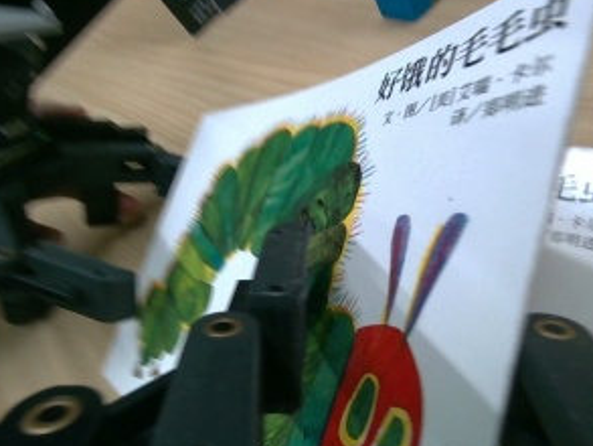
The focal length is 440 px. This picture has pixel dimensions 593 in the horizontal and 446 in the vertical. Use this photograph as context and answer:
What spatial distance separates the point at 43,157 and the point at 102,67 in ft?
0.821

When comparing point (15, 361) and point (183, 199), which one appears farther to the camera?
point (15, 361)

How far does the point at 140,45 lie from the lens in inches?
16.29

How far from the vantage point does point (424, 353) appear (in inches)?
2.80

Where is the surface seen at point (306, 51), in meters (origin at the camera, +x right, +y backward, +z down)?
(0.007, -0.275, -0.107)

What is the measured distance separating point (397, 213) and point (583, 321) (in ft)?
0.237

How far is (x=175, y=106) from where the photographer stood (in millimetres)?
323

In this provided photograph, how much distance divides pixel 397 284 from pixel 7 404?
9.91 inches

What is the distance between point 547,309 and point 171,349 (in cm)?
14.6

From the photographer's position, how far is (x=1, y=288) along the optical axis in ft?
0.541

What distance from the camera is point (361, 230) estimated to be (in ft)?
0.392

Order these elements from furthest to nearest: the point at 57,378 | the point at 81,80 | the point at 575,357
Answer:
the point at 81,80, the point at 57,378, the point at 575,357

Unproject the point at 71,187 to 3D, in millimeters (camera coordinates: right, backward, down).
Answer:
(-115, -233, -18)

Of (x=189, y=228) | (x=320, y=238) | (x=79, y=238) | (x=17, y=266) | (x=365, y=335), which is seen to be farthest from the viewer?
(x=79, y=238)

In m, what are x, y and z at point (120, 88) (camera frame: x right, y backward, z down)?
(-0.150, -0.387, -0.115)

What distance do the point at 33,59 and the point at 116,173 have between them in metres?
0.063

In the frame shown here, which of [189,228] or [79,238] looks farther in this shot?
[79,238]

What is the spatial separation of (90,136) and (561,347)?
9.38 inches

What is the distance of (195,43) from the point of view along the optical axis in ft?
1.179

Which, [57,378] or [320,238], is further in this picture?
[57,378]

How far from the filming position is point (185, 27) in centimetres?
35.9

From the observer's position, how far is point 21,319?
27.0 centimetres

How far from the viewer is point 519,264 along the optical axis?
0.062 meters
